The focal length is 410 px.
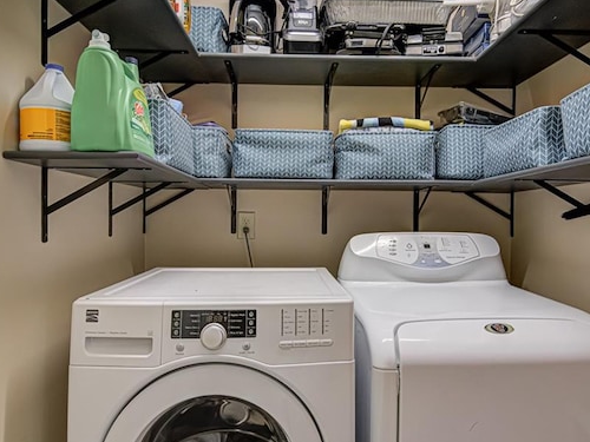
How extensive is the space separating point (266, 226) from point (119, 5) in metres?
1.05

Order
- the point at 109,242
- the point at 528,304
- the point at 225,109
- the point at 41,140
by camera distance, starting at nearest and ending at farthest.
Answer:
the point at 41,140 < the point at 528,304 < the point at 109,242 < the point at 225,109

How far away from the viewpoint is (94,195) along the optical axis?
1.47 metres

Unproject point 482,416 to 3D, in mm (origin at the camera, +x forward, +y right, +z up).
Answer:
(981, 463, -485)

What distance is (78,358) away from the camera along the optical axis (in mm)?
986

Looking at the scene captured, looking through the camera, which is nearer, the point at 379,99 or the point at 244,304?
the point at 244,304

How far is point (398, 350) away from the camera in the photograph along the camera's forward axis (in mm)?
991

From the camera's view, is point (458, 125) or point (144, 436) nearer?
point (144, 436)

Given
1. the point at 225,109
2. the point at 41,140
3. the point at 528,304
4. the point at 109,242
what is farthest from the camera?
the point at 225,109

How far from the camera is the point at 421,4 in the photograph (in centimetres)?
164

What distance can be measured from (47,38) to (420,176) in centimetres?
131

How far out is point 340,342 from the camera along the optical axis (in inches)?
40.2

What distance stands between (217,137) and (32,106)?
26.7 inches

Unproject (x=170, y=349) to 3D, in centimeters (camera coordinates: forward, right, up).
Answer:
(99, -30, -31)

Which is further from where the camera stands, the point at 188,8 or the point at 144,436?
the point at 188,8

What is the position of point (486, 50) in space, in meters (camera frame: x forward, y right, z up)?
(1.54, 0.73, 0.65)

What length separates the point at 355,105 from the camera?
1.95 m

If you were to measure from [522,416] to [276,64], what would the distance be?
1.49 m

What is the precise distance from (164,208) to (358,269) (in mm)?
970

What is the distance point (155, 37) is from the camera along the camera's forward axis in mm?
1458

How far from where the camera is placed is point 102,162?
105cm

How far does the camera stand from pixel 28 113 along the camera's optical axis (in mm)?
1013

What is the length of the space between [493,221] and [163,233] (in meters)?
1.59
